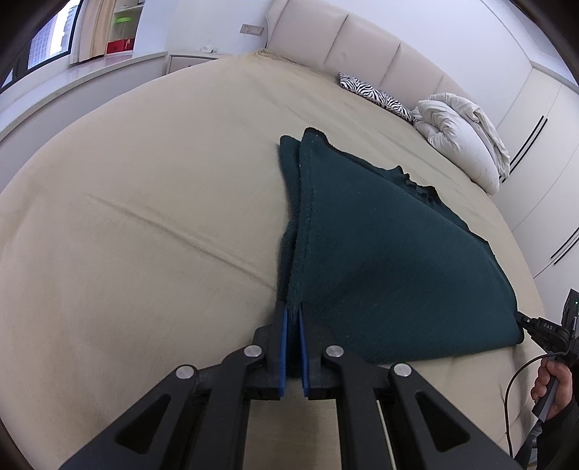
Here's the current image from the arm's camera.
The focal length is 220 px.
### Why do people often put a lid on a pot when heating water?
A lid keeps the heat in, so the water boils sooner.

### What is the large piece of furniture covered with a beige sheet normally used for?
It is normally used for sleeping or resting.

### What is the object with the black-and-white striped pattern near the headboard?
It is a zebra-print pillow.

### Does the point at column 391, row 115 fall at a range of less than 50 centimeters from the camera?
no

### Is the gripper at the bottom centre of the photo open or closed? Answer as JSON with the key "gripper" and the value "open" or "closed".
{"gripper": "closed"}

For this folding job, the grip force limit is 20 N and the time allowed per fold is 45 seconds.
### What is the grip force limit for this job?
The grip force limit is 20 N.

